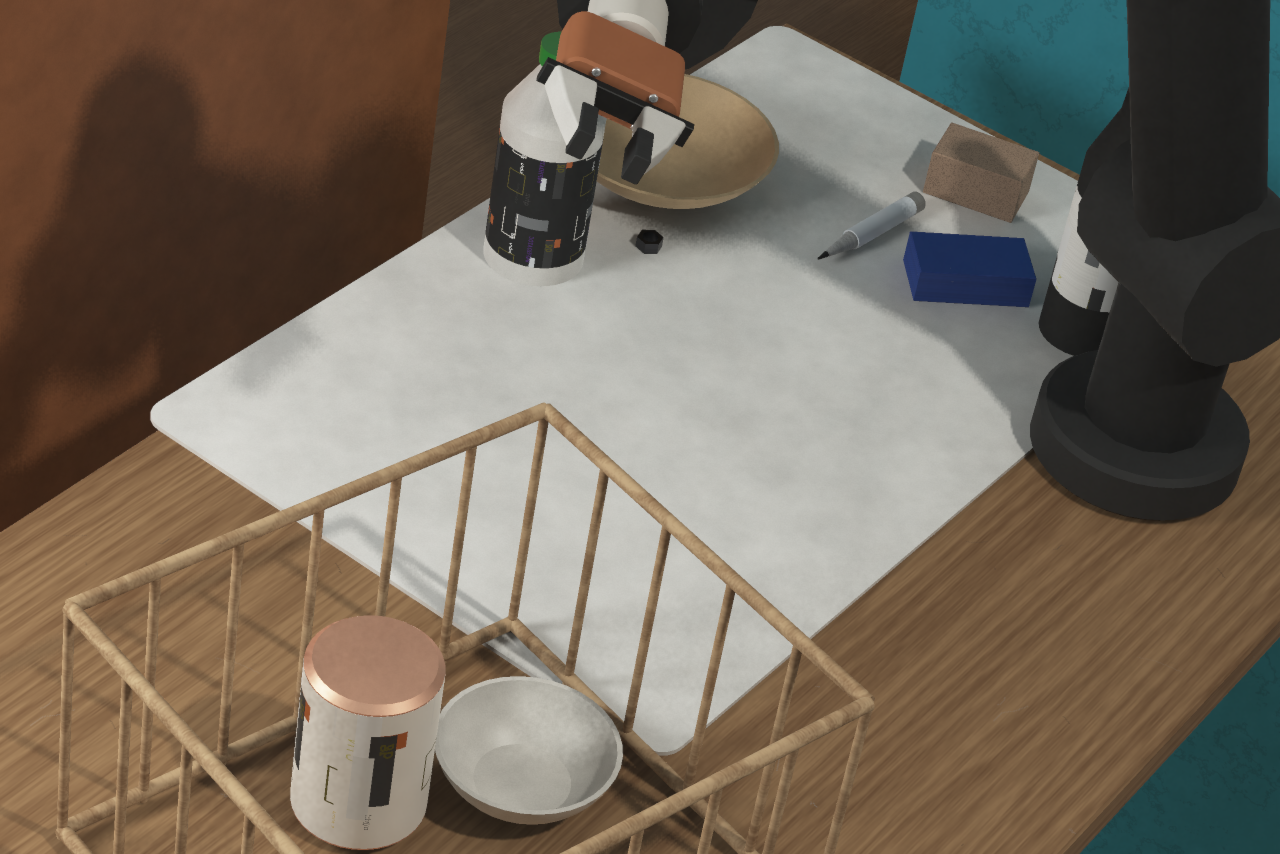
Comparing how far the surface at <653, 118> and the surface at <482, 170> are from the camera, the farther is the surface at <482, 170>.
The photo places the bottle at <539, 188> at a depth of 2.0 meters.
As the crow flies, the bottle at <539, 188> to the surface at <653, 118> is 0.4 meters.
Between the surface at <814, 782> and the marker at <877, 224>, the one that comes first in depth is the surface at <814, 782>.
From where the picture was taken, the block at <969, 269> is about 2.1 meters away.
Seen from the camera, the bowl at <527, 749> lies at a depth of 1.8 meters.
The surface at <1185, 511> has a depth from the camera of 2.0 meters.
